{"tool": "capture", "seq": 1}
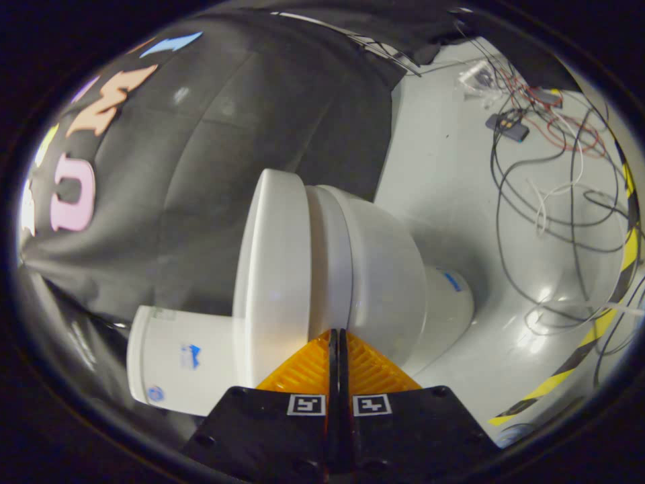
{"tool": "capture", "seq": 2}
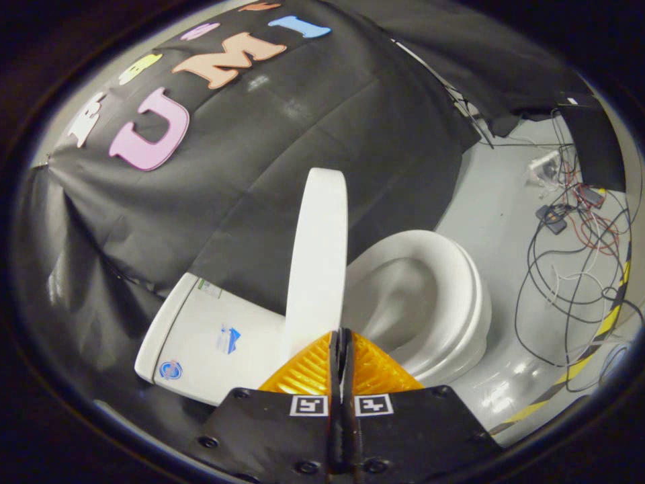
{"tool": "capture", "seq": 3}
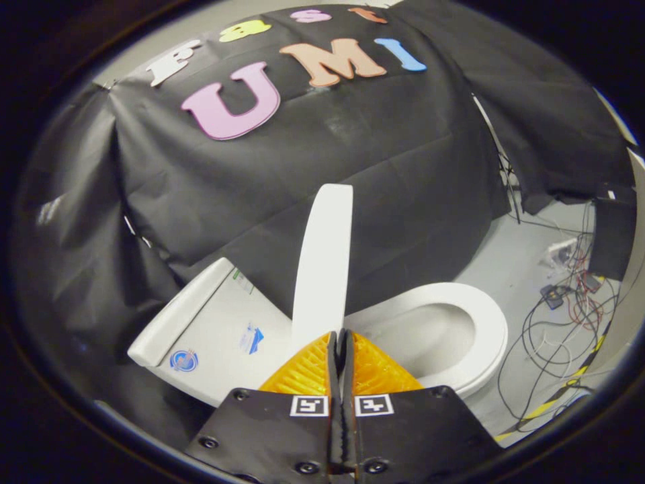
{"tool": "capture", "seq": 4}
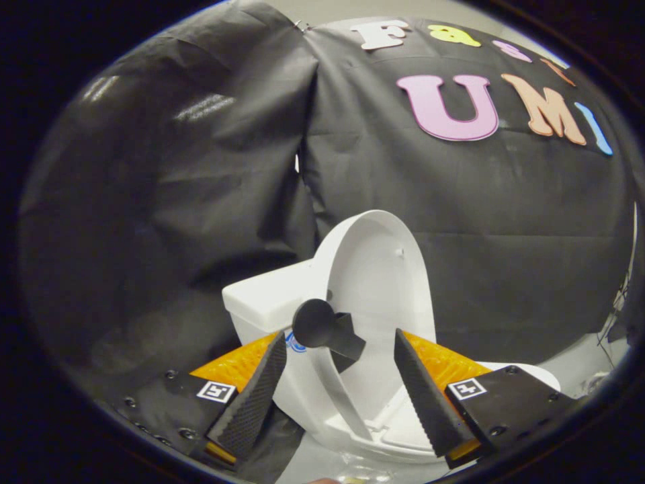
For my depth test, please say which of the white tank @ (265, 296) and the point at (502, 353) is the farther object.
the point at (502, 353)
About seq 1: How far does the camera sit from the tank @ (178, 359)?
roughly 31.6 centimeters
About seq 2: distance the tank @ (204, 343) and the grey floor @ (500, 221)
roughly 94.2 centimeters
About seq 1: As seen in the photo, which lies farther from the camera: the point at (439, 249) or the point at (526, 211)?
the point at (439, 249)
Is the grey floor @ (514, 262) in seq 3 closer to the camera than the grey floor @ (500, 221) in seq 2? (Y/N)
N
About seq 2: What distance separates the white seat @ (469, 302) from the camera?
roughly 20.5 centimeters
